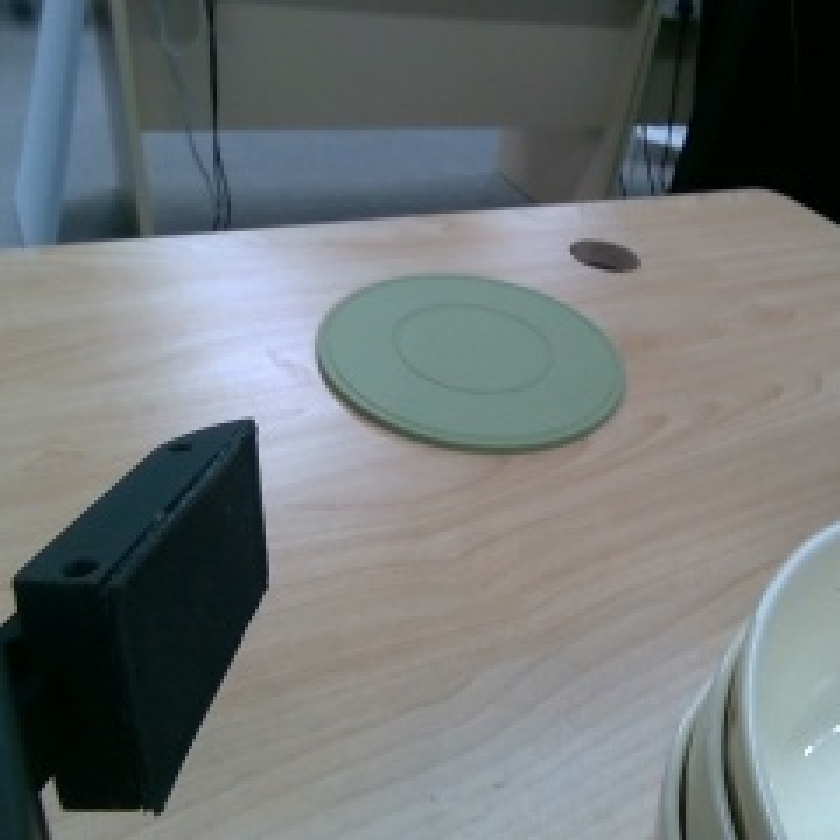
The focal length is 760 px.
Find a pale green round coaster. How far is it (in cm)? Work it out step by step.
Pixel: (467, 358)
Opposite edges: (320, 364), (621, 364)
Size in pixels = 621 − 320 = 301 px
Real size ≈ 15.7 cm
Depth = focal length × real size / size in pixels = 760 × 15.7 / 301 = 39.6 cm
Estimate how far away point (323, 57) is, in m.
1.479
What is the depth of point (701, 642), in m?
0.276
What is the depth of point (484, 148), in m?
2.648
